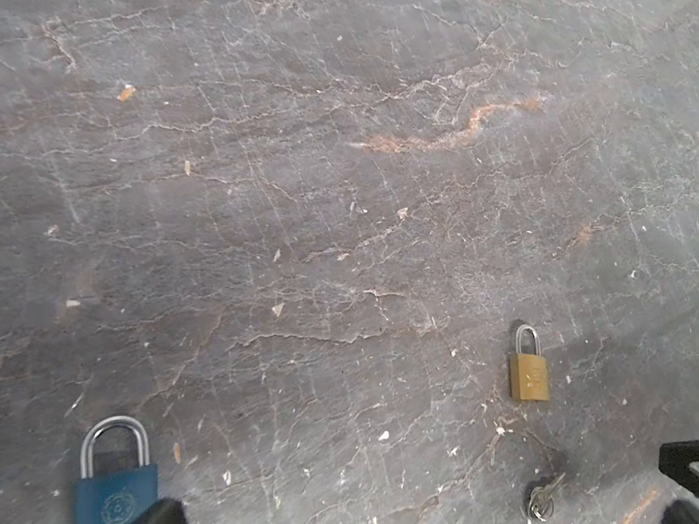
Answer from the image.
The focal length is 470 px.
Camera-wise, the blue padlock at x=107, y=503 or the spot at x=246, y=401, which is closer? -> Pretty sure it's the blue padlock at x=107, y=503.
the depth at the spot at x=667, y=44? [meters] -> About 0.459 meters.
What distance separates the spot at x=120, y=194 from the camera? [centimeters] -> Somewhere near 21.4 centimeters.
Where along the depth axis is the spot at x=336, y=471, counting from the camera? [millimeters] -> It's 215 millimeters away.
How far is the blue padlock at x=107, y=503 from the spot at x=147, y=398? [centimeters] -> That's roughly 3.5 centimeters.
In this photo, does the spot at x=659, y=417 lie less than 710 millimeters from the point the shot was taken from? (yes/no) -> yes
